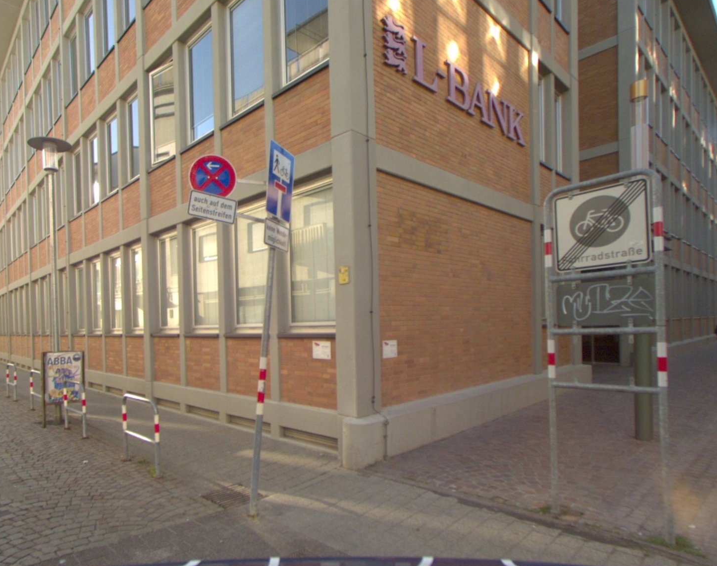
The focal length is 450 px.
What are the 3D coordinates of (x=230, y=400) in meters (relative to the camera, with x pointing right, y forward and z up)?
(-1.96, 6.52, -1.78)

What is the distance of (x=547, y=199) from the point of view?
10.1 meters

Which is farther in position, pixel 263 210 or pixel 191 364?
pixel 191 364

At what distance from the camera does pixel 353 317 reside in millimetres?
5079

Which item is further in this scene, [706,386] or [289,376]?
[706,386]

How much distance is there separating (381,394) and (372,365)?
0.45 metres

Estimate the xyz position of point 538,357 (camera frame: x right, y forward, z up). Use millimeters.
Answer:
(3272, 9201, -1441)

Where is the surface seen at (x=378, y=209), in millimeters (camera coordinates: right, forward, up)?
(179, 5647, 851)

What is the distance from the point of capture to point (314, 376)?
5.49 metres

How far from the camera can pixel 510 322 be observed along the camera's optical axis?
27.9ft

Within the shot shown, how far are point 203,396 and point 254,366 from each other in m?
1.50

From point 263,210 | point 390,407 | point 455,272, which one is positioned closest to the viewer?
point 263,210

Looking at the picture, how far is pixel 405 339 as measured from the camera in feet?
19.6

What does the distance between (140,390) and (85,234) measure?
4882 millimetres

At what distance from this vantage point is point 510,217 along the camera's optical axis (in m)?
8.47

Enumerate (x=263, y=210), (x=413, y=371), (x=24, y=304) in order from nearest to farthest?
(x=263, y=210), (x=413, y=371), (x=24, y=304)

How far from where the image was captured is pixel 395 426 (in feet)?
17.5

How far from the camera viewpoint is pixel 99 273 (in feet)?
32.8

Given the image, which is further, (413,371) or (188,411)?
(188,411)

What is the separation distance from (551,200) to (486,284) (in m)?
3.47

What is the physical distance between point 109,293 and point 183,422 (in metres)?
4.49

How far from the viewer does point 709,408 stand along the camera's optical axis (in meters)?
8.99

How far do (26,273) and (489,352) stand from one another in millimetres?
16851
